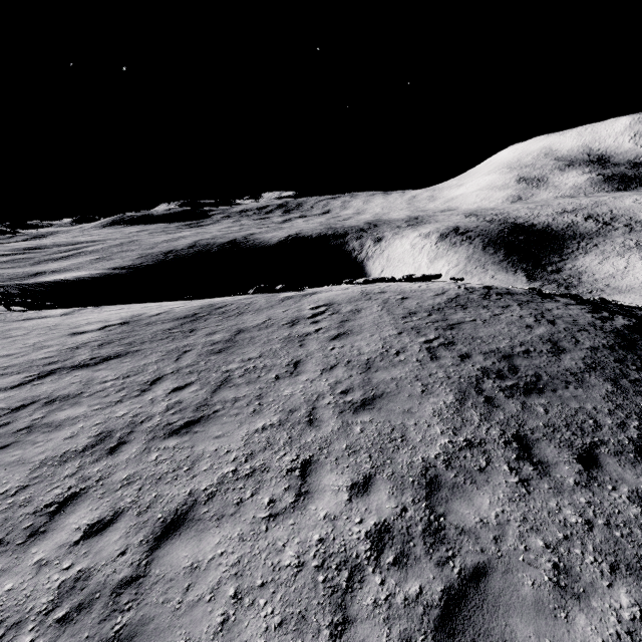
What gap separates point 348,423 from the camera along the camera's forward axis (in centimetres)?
689

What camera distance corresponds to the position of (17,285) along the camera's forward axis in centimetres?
5312

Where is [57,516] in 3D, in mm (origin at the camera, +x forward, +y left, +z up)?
(5246, 4303, -3189)

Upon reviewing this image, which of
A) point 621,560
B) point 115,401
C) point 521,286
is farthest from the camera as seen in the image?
point 521,286

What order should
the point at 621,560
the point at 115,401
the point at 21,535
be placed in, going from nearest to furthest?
1. the point at 621,560
2. the point at 21,535
3. the point at 115,401

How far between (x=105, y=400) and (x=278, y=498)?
6.05m

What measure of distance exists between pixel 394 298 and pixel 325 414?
31.5 ft

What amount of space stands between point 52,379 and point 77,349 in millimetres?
2568

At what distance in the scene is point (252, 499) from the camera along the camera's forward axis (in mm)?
5266

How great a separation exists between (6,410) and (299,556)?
355 inches

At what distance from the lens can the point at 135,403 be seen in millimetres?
8273

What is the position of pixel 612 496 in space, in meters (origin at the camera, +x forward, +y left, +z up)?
(5.00, -4.54, -2.73)

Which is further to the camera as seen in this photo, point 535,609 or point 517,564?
point 517,564

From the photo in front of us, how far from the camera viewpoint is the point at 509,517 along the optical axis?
4715mm

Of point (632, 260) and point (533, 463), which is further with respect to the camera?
point (632, 260)

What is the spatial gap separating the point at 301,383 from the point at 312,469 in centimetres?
301

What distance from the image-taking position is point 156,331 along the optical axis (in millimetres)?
13508

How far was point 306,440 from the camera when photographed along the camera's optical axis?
6469 mm

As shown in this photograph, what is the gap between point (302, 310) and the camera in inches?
579

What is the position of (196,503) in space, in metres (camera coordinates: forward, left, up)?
(5.27, 2.05, -2.99)

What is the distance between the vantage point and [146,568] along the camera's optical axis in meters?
4.35

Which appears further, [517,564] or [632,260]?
[632,260]

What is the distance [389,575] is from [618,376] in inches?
331
